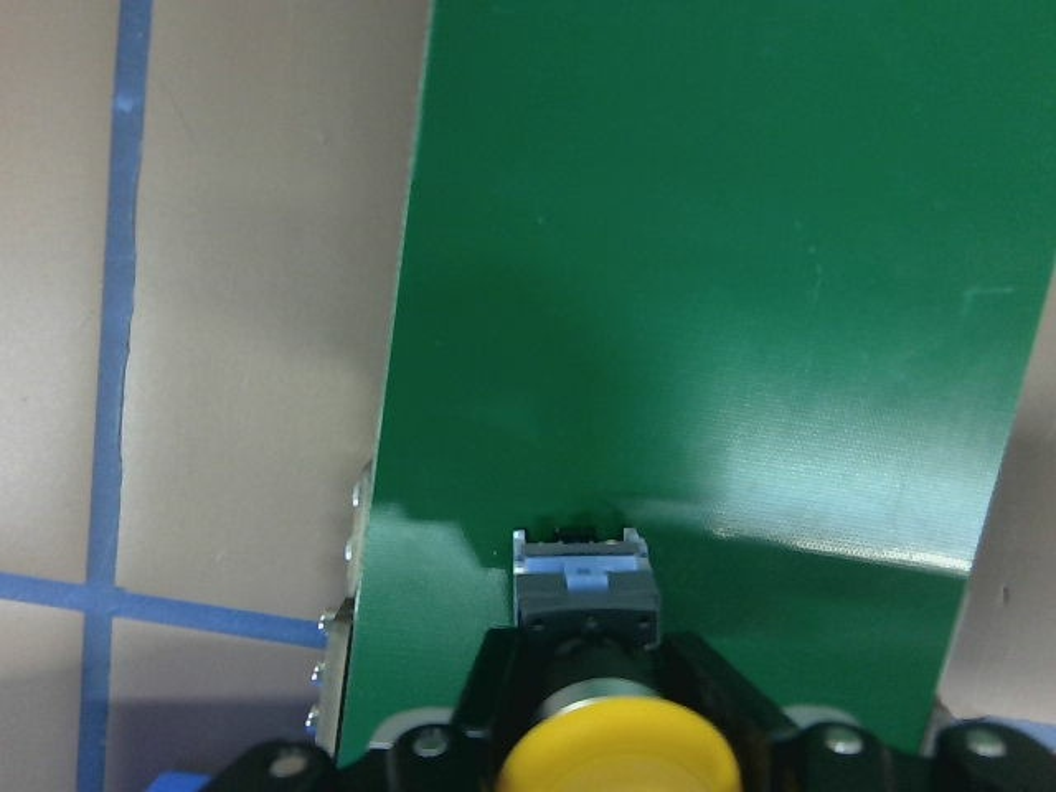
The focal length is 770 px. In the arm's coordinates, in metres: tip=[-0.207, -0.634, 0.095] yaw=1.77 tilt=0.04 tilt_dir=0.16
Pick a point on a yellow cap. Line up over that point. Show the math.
Yellow cap: at (614, 743)
Spot straight below the gripper: (583, 610)
Error right in the picture ≈ 0.001 m
Error up in the picture ≈ 0.013 m (measured in the arm's xy plane; from this camera angle, the point appears below the landing spot)
Picture right, in the arm's axes = (cos(yaw), sin(yaw)) = (cos(1.77), sin(1.77)) = (-0.198, 0.980)
Picture up, in the arm's axes = (-sin(yaw), cos(yaw)) = (-0.980, -0.198)
Move = error right × picture right + error up × picture up = 0.001 × (-0.198, 0.980) + 0.013 × (-0.980, -0.198) = (-0.013, -0.002) m
Goal = tip + move = (-0.207, -0.634) + (-0.013, -0.002) = (-0.220, -0.636) m
Length of the move = √((-0.013)² + (-0.002)²) = 0.013 m
Lined up before the move (within 0.02 m)? 0.013 < 0.02, so yes
